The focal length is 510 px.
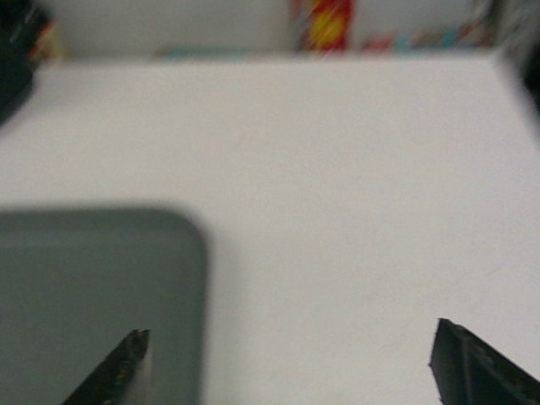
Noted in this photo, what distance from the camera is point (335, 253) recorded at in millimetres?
261

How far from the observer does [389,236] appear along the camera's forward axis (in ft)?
0.882

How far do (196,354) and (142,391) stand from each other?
0.363 ft

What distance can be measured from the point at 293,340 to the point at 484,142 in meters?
0.183

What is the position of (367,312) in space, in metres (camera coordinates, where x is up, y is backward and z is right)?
(-0.050, -0.236, 0.045)

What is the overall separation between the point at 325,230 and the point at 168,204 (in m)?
0.089

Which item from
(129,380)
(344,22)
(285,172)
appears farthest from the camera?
(344,22)

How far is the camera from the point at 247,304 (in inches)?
9.43

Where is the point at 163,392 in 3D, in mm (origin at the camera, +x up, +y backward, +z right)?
(-78, -204, -44)

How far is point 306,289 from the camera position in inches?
9.66

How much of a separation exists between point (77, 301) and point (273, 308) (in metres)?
0.093

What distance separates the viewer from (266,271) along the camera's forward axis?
253mm

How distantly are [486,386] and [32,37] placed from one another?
78.6cm

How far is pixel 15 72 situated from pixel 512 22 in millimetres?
765

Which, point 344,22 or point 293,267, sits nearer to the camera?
point 293,267

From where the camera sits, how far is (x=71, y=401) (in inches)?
2.93

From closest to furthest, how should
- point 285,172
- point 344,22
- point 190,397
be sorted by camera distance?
point 190,397, point 285,172, point 344,22

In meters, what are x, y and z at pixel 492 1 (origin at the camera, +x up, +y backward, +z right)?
(0.314, -0.840, 0.348)

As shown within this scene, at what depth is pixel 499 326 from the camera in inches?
9.05

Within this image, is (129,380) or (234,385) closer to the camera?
(129,380)

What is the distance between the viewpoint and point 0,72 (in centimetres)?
35.1

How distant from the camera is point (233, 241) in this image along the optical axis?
0.876 ft
